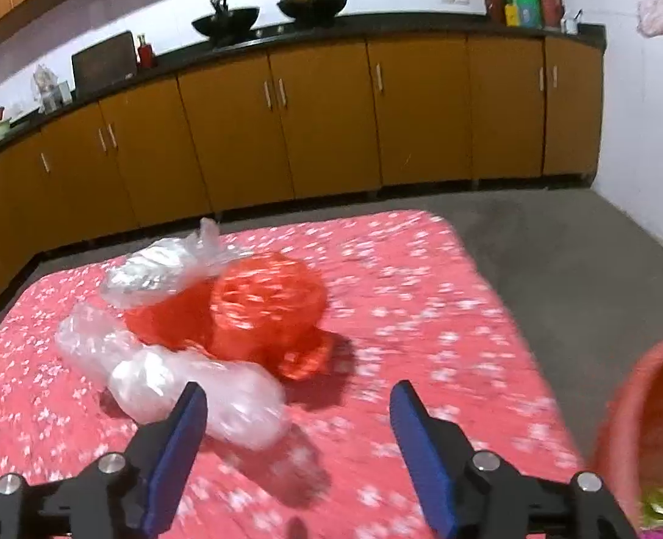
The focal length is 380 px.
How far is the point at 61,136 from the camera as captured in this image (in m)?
1.31

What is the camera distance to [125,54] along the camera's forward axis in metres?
1.56

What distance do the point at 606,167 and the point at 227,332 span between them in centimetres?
195.5

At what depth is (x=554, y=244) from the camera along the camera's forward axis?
1.21m

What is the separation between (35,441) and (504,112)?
1.74 m

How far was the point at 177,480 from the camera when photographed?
75 millimetres

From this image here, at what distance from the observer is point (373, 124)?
4.684ft

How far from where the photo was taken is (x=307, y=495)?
0.16 meters

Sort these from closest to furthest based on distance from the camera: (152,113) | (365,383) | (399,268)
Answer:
(365,383)
(399,268)
(152,113)

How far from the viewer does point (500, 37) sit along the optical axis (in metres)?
1.21

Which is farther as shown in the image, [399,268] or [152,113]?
[152,113]

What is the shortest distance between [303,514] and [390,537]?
43 mm

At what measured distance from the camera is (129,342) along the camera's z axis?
8.44 inches

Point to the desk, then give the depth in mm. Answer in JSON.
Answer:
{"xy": [424, 290], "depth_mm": 287}

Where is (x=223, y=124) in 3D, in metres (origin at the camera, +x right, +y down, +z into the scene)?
(-0.422, -0.589, 1.390)

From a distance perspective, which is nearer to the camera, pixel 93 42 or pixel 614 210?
pixel 614 210

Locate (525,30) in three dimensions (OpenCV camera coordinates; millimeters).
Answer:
(829, -1007, 1182)

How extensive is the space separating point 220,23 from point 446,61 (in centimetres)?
93.4
